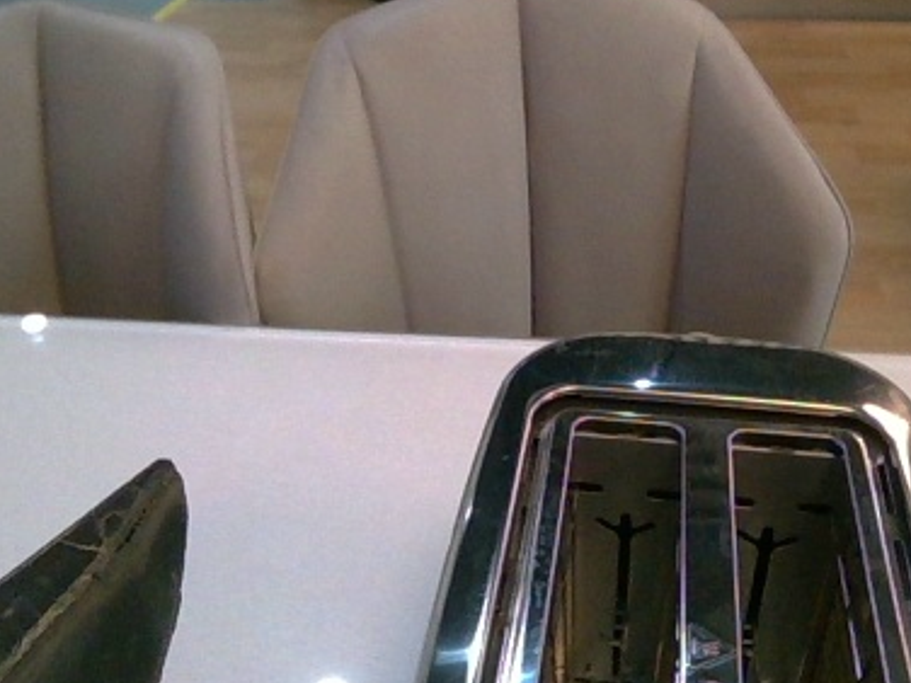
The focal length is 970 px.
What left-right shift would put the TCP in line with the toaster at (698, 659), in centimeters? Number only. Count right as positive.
+4.4
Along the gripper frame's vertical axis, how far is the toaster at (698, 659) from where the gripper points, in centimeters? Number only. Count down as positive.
+14.4
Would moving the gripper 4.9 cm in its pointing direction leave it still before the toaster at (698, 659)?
Yep
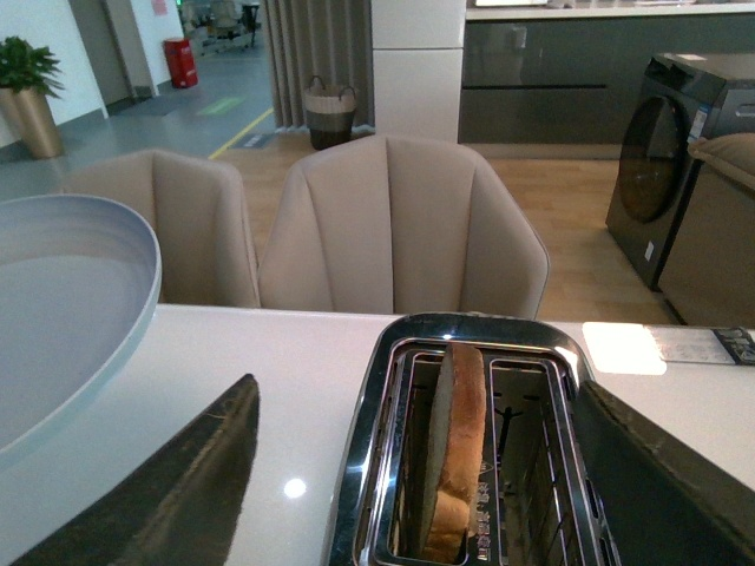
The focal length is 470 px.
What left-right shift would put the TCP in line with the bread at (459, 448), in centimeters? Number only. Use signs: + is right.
+3.1
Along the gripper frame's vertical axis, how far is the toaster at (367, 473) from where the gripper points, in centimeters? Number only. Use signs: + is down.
+14.5
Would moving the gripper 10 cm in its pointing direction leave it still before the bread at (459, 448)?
Nope
